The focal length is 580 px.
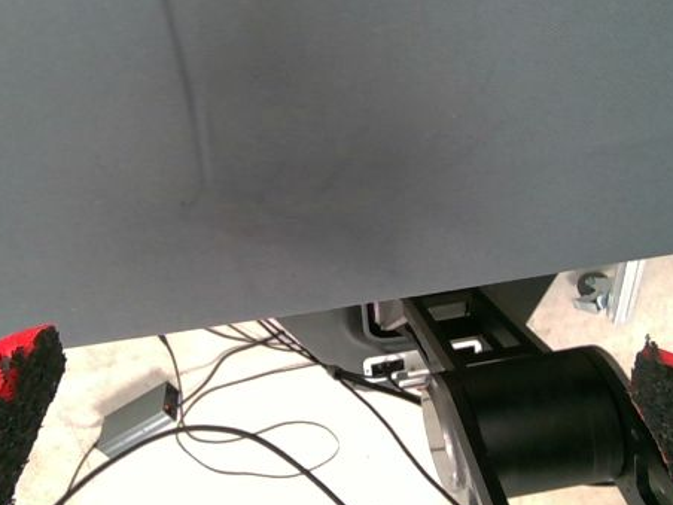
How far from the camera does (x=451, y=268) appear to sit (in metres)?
0.264

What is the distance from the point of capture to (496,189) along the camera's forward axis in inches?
9.74

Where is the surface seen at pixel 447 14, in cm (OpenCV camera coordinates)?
(4.0, -8.5, 20.6)

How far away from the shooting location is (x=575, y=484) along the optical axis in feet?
1.812

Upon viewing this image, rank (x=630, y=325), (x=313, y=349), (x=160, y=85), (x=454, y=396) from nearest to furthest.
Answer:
(x=160, y=85) < (x=454, y=396) < (x=313, y=349) < (x=630, y=325)

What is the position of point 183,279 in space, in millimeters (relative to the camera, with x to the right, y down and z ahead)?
(-65, 11, 245)

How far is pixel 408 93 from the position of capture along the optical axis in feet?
0.720

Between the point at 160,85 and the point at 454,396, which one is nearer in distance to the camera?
the point at 160,85

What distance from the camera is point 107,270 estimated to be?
237 mm

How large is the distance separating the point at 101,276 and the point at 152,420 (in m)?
1.070

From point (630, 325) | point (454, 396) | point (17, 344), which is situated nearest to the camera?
point (17, 344)

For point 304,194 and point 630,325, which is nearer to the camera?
point 304,194

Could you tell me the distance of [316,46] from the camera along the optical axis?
20.4cm

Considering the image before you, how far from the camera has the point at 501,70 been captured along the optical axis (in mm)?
221

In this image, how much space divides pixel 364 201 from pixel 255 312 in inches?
2.74

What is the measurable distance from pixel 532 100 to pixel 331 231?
0.311 ft

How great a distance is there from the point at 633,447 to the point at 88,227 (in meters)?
0.487

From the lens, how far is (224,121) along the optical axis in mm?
213

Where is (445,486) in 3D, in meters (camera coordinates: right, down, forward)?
(0.106, 0.228, 0.589)

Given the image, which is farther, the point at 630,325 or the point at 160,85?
the point at 630,325

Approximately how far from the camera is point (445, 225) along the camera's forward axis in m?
0.252

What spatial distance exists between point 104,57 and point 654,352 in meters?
0.184

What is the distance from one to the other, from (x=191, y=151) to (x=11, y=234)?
3.19 inches
